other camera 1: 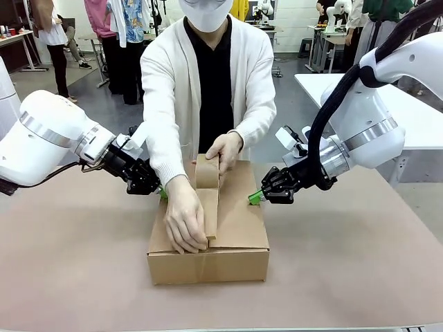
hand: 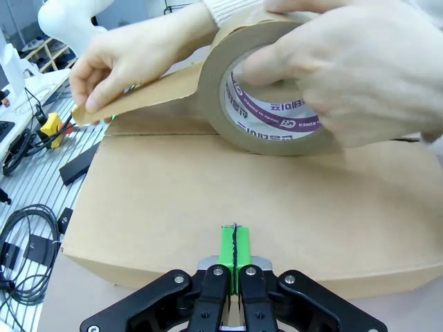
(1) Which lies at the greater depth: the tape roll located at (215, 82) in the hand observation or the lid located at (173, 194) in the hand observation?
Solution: The lid
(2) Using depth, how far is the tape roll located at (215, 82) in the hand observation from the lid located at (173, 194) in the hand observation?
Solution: About 3.6 in
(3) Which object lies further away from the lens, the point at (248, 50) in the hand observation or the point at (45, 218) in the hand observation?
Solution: The point at (45, 218) in the hand observation
